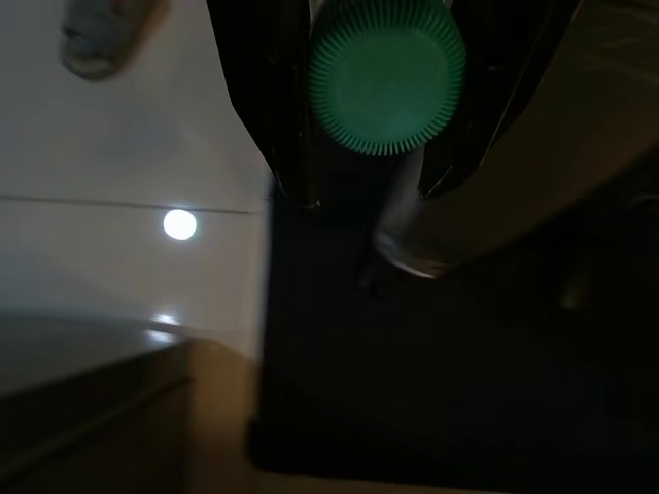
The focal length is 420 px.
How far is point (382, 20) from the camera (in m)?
0.07
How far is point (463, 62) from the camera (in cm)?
7.4
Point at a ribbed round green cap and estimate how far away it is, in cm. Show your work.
Location: (386, 77)
Opposite edges: (308, 78), (463, 78)
Size in pixels = 463 - 308 = 155 px
Physical size ≈ 2.8 cm
Depth = focal length × physical size / size in pixels = 420 × 2.8 / 155 = 7.6 cm
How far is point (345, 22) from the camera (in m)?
0.07
